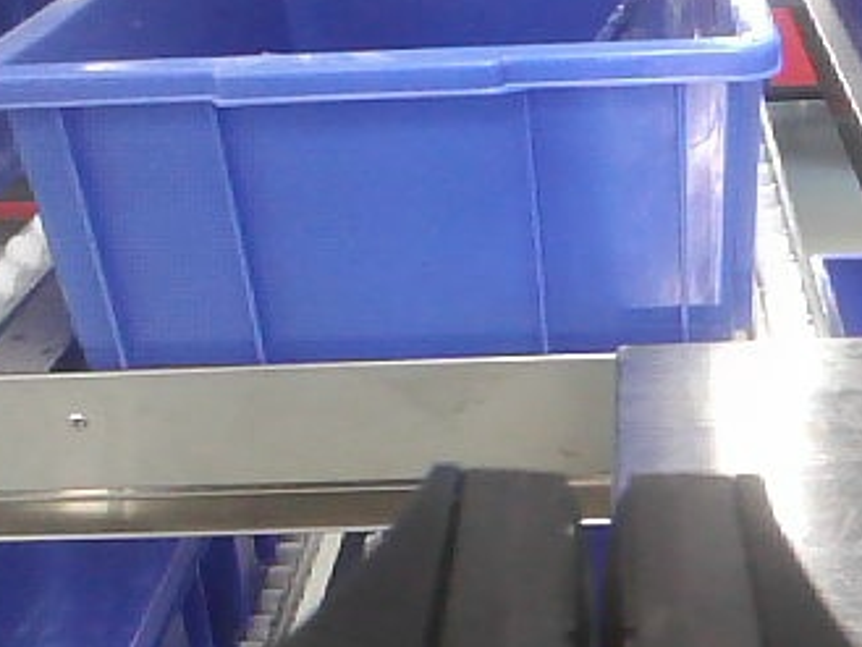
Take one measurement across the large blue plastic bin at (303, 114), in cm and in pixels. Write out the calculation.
Real size ≈ 31.9 cm
Endpoints: (15, 125), (759, 99)
Size in pixels = √((759 - 15)² + (125 - 99)²) = 744 px
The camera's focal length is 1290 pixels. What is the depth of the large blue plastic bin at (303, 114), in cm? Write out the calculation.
Depth = focal length · real size / size in pixels = 1290 · 31.9 / 744 = 55.3 cm
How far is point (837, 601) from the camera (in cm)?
38.9
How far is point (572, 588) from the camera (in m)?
0.101
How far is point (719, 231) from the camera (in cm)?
58.1
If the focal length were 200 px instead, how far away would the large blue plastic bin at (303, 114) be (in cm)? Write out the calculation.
Depth = focal length · real size / size in pixels = 200 · 31.9 / 744 = 8.6 cm
